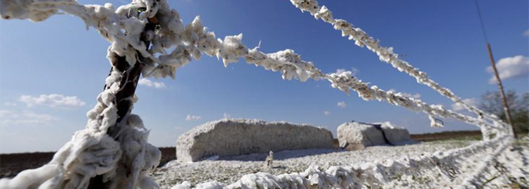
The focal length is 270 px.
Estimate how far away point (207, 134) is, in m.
4.496
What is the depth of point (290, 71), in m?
1.021
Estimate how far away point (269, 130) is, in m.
5.266
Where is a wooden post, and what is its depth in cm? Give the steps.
Location: (501, 90)
Endpoints: (487, 42), (515, 137)
Size in the image = √((515 − 487)² + (137 − 42)²) = 99 px
Actual size ≈ 140.0 cm
Distance from the camera = focal length × actual size / size in the image = 270 × 140.0 / 99 = 381.8 cm
